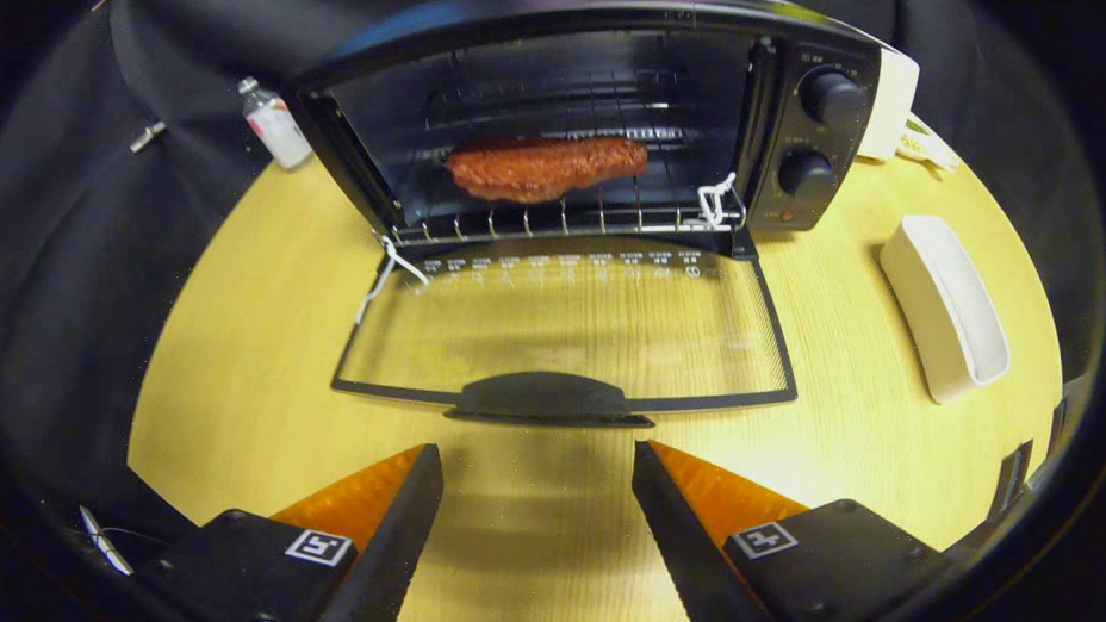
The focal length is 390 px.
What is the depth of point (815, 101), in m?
0.134
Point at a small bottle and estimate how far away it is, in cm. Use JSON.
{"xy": [275, 123], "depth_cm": 37.9}
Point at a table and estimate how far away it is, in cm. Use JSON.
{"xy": [255, 375], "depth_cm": 27.7}
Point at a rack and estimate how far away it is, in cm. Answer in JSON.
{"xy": [566, 221], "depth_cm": 25.5}
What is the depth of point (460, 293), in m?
0.289
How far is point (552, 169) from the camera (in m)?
0.224
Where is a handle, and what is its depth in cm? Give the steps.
Location: (548, 397)
Edge pixels: (458, 396), (628, 402)
Size in pixels = √((628 - 458)² + (402 - 396)²) = 170 px
Physical size ≈ 10.2 cm
Distance from the camera = focal length · physical size / size in pixels = 390 · 10.2 / 170 = 23.4 cm
